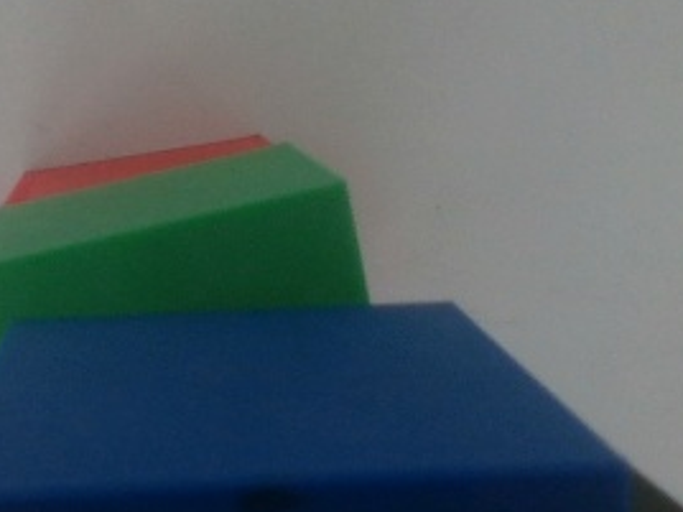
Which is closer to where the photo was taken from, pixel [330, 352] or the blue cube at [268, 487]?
blue cube at [268, 487]
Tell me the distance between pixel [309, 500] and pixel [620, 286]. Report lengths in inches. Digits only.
7.1
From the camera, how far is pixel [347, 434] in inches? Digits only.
4.1
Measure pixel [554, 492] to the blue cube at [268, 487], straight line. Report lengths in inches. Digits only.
1.0
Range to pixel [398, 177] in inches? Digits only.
9.7
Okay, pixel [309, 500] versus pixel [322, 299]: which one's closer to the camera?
pixel [309, 500]
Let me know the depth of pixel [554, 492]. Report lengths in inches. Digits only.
4.1
